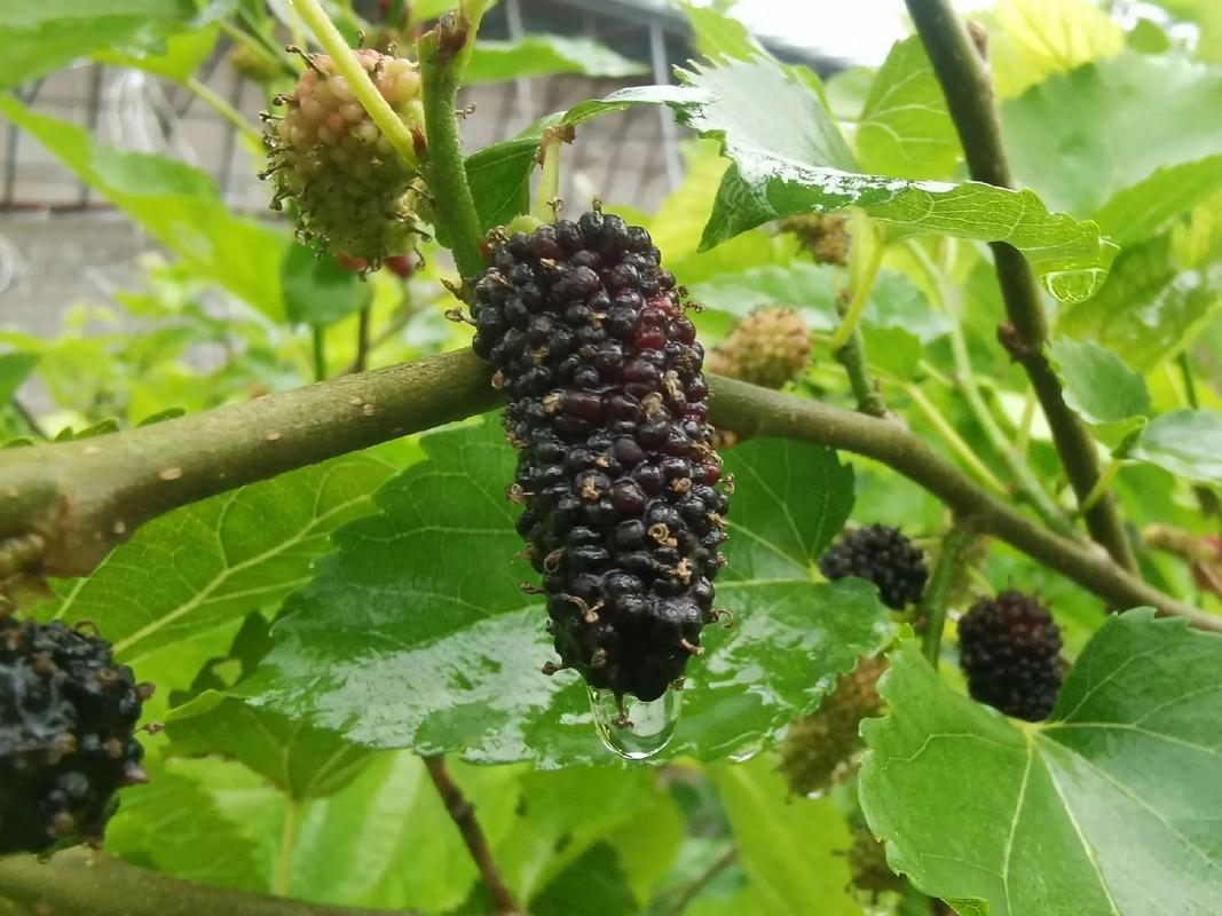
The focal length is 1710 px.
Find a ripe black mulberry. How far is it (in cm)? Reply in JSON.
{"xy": [608, 444], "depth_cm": 10.9}
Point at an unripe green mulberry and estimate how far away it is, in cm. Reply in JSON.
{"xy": [346, 160], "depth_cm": 13.4}
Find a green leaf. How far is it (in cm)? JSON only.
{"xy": [494, 640], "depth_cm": 13.6}
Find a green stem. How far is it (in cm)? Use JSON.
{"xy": [943, 587], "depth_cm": 15.2}
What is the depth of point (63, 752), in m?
0.103
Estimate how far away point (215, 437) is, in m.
0.108
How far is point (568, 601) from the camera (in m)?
0.107
